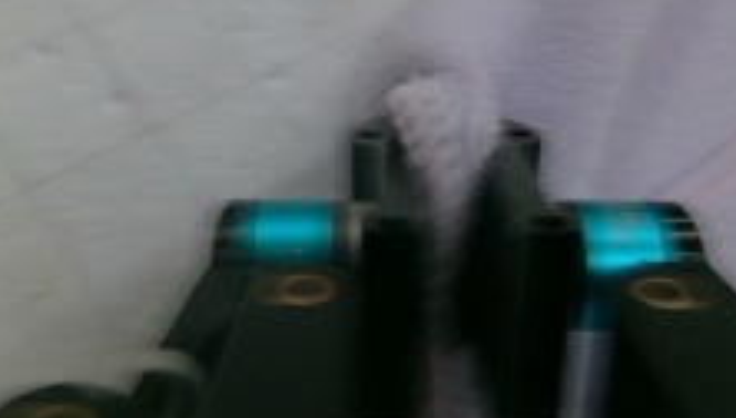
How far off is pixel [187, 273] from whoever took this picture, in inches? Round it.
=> 4 in.
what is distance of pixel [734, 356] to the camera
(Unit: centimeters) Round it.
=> 6 cm.
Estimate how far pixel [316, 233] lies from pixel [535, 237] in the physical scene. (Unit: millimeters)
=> 24 mm.
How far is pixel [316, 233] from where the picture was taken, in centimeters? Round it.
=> 8 cm.
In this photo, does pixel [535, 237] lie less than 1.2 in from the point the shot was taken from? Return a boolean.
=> False
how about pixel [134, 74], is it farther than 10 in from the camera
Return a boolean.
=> False
